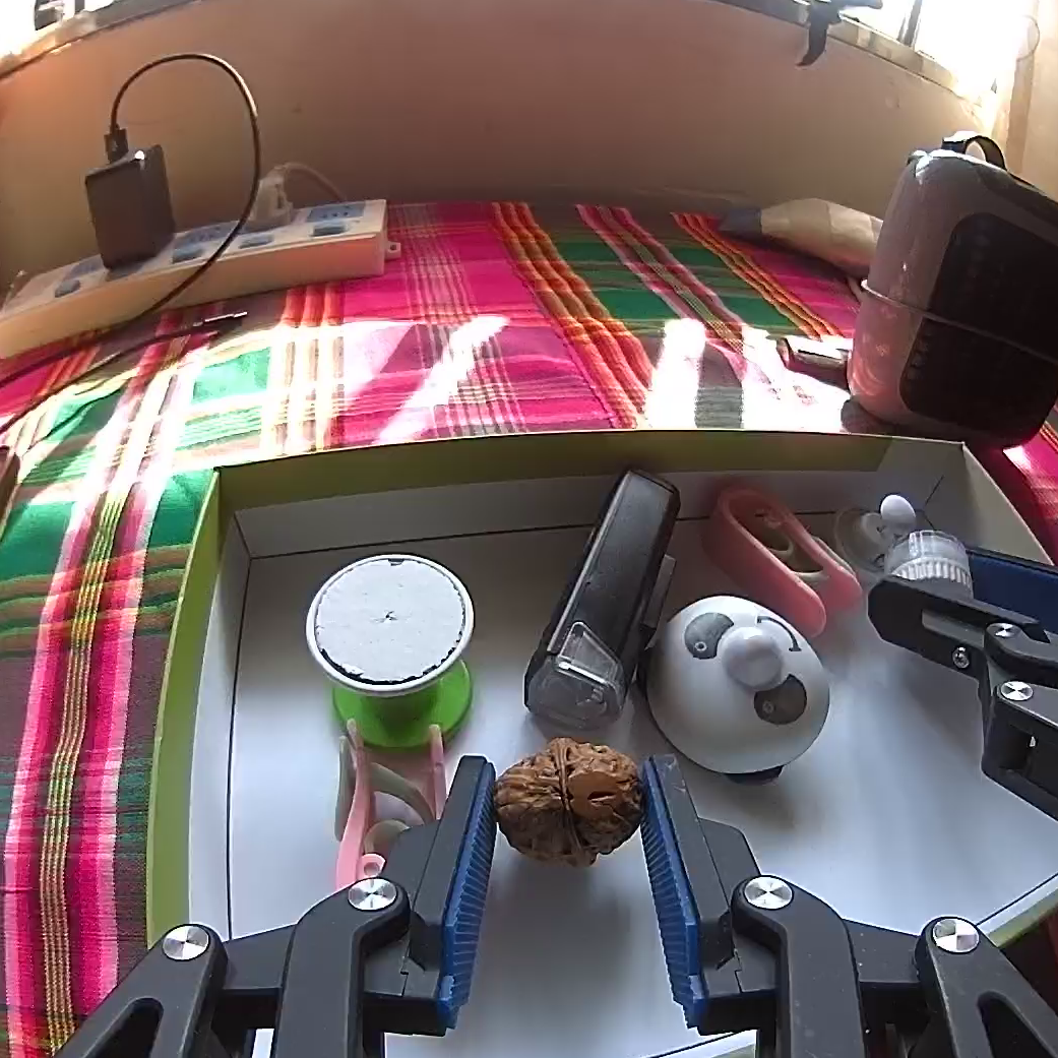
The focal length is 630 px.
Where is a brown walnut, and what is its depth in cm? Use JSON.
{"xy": [567, 803], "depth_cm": 10.2}
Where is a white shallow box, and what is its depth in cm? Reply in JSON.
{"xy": [1003, 523], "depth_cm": 17.1}
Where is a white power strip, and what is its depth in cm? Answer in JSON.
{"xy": [192, 264], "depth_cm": 24.6}
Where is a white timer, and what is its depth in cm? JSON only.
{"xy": [739, 681], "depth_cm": 13.5}
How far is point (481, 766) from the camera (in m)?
0.111
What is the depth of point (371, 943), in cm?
7.0
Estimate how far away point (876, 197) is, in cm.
44.3
